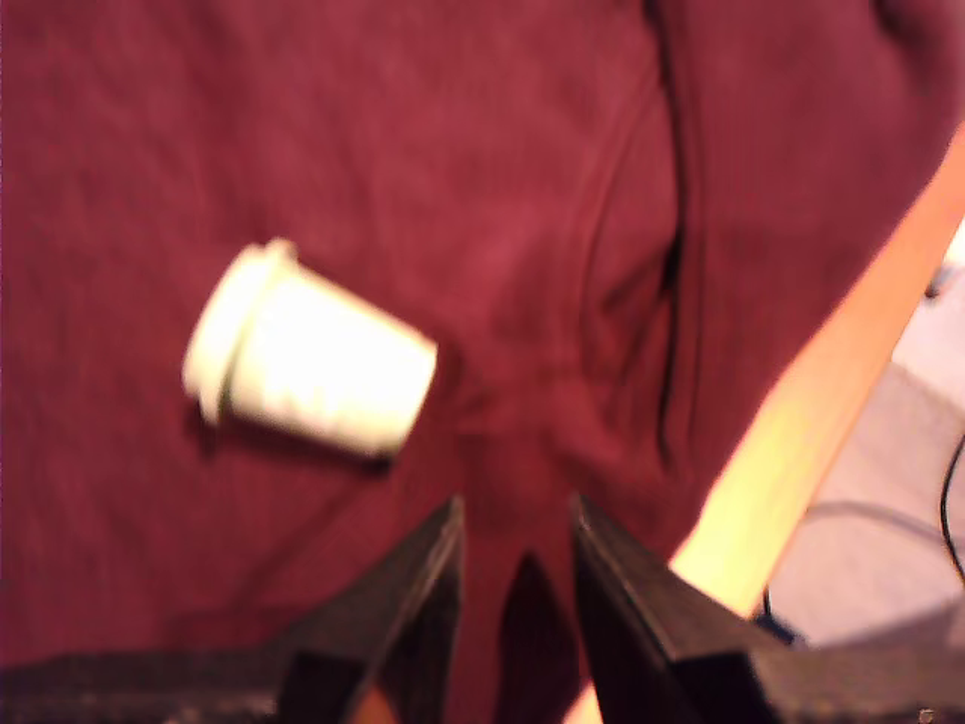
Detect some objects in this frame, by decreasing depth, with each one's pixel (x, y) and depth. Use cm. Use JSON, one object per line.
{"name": "dark red cloth", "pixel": [615, 223], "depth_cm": 18.2}
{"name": "white paper cup", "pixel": [276, 343], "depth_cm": 12.5}

